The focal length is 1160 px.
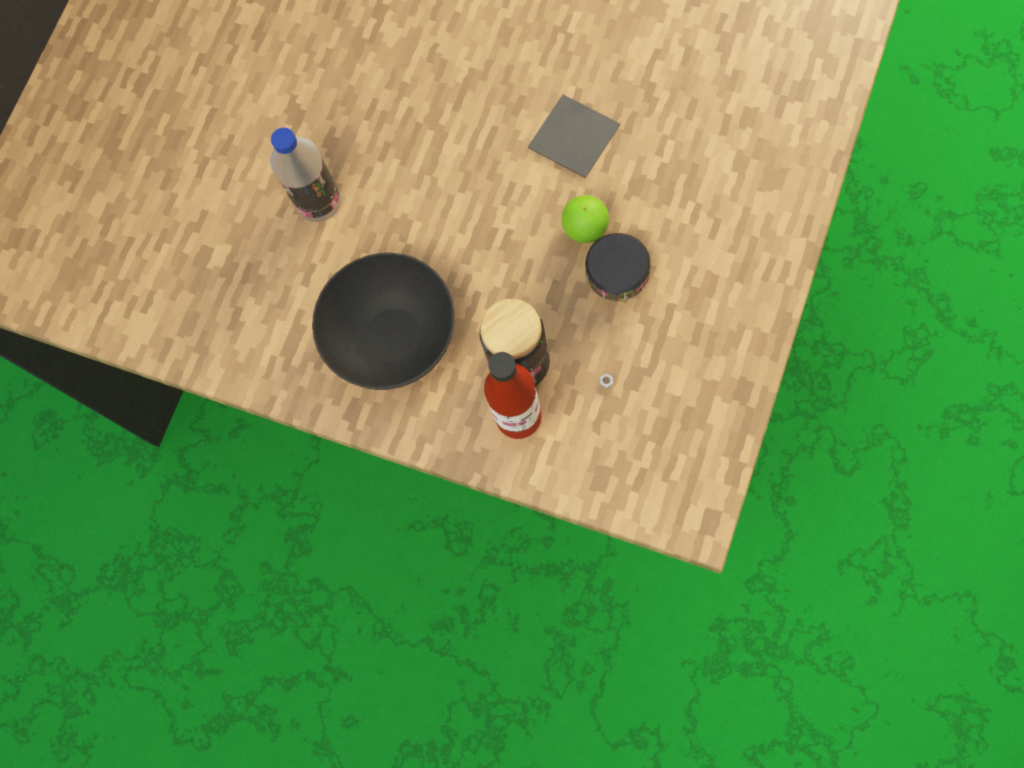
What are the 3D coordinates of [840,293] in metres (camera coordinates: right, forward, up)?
(0.692, 2.450, 0.191)

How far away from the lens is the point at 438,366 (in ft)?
5.02

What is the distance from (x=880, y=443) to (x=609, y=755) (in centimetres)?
82.4

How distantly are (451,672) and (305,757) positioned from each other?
0.33m

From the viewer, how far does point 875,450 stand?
235.3 centimetres

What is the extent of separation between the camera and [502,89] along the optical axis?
1634 mm

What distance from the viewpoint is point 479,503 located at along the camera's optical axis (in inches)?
94.22

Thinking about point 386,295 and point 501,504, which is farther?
point 501,504

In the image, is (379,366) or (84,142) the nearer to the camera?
(379,366)

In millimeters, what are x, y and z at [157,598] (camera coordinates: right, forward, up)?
(-730, 2396, -442)

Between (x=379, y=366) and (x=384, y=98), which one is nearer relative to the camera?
(x=379, y=366)

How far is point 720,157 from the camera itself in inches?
62.11

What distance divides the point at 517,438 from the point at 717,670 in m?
0.99

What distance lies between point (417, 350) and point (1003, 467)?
4.509 feet

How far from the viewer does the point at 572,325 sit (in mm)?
1530

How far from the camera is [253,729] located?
2307 mm

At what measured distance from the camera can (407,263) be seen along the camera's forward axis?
1.52m
